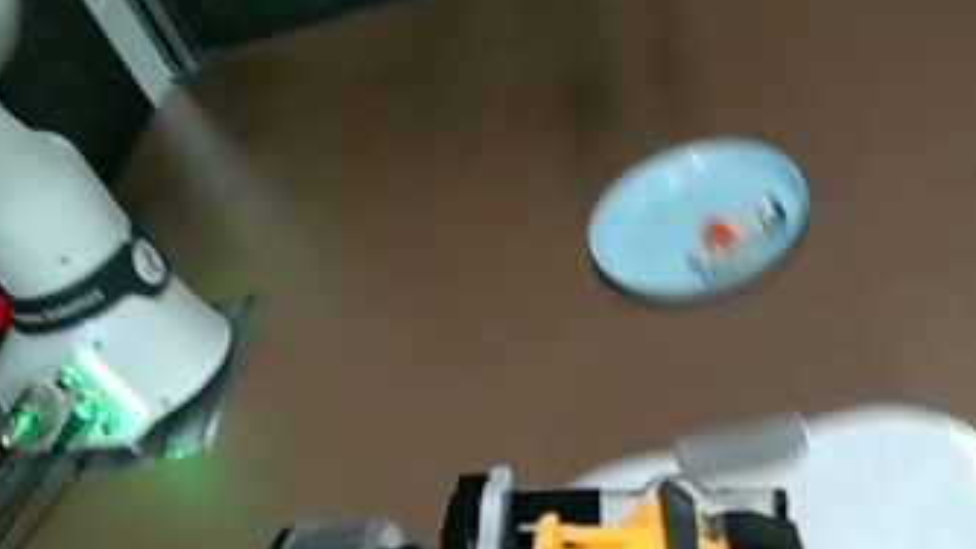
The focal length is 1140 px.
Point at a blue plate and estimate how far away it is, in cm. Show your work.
Position in the image: (702, 214)
Edge pixels: (595, 255), (806, 185)
Size in pixels = sqrt((806 - 595)^2 + (255 - 185)^2) = 222 px
True size: about 18.3 cm
Depth = focal length * true size / size in pixels = 1140 * 18.3 / 222 = 94.0 cm
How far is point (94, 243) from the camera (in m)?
0.895
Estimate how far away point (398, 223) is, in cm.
109.5
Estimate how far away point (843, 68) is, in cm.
107.7
